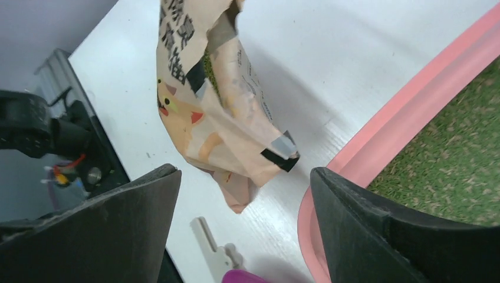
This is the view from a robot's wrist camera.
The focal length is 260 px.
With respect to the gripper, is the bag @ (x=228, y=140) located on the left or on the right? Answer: left
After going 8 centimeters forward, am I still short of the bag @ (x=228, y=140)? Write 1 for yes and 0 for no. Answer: 0
